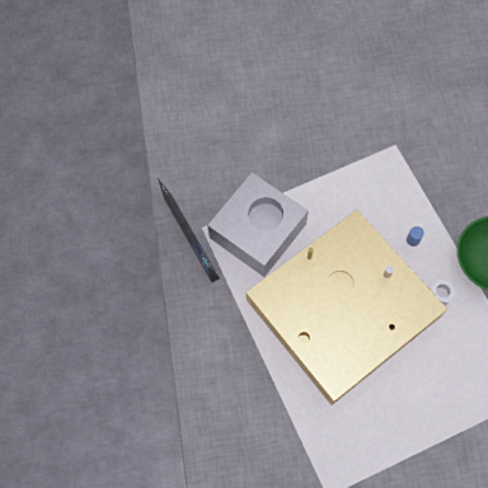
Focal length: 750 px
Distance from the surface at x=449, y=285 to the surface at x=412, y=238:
68 millimetres
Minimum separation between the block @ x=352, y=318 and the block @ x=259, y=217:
9 millimetres
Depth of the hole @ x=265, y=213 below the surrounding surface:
19 millimetres
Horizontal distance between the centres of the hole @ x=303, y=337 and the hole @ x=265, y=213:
149 millimetres
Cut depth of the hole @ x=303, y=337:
18 millimetres
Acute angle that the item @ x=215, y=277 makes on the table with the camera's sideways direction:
61°
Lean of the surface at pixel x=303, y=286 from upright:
90°
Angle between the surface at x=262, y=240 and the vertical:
90°
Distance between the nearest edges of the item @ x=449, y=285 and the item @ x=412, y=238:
49 millimetres
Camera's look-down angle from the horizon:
69°
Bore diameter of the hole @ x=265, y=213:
41 millimetres
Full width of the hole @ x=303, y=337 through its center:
13 millimetres
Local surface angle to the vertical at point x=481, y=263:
89°
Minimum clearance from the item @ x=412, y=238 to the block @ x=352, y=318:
30 millimetres
